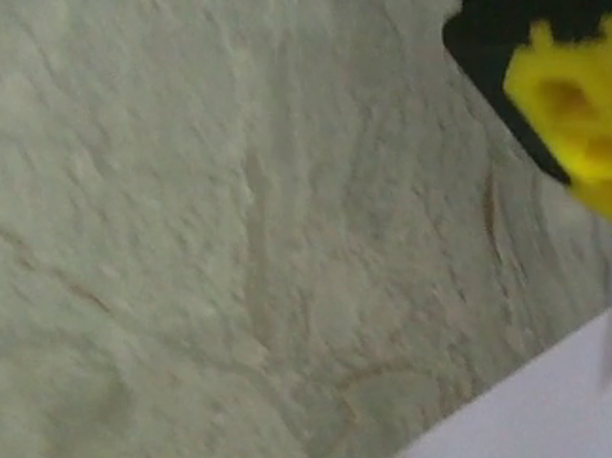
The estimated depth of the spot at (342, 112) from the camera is 7.4 in.
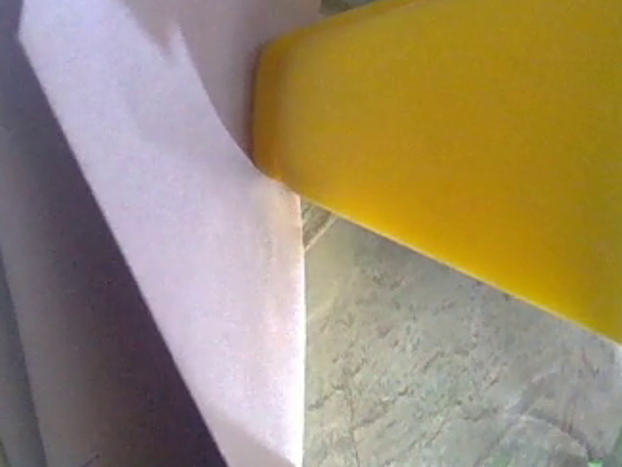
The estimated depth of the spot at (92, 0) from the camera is 2.5 in.
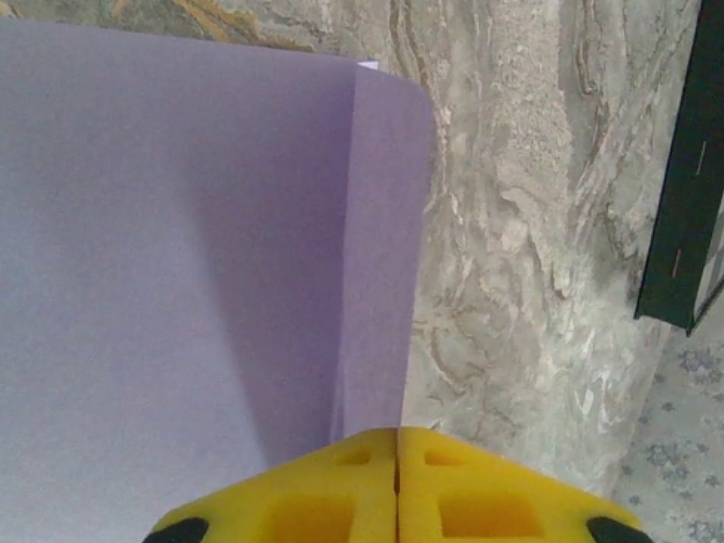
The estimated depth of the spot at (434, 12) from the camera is 6.5 in.
